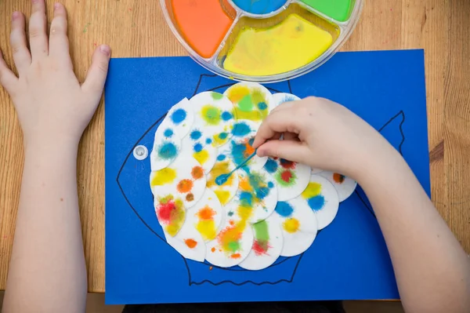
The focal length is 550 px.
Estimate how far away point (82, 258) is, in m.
0.494
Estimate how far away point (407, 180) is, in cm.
47.1
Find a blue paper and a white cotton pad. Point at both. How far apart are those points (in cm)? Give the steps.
Blue paper: at (289, 278), depth ≈ 49.7 cm
White cotton pad: at (230, 241), depth ≈ 49.9 cm
Difference in the image plane ≈ 6.3 cm
Depth difference = 49.9 - 49.7 = 0.2 cm
Total distance = √(difference in the image plane² + depth difference²) = √(6.3² + 0.2²) = 6.3 cm
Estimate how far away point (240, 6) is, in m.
0.511
